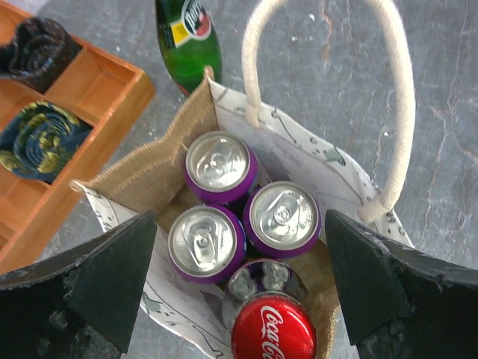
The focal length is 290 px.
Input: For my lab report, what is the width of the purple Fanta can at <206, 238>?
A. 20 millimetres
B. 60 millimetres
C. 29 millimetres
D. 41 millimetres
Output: B
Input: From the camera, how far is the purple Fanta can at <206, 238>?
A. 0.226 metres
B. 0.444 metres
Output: A
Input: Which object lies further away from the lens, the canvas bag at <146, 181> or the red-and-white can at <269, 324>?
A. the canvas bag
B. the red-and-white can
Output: A
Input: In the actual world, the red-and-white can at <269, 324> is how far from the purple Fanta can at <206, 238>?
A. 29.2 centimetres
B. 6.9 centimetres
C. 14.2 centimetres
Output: C
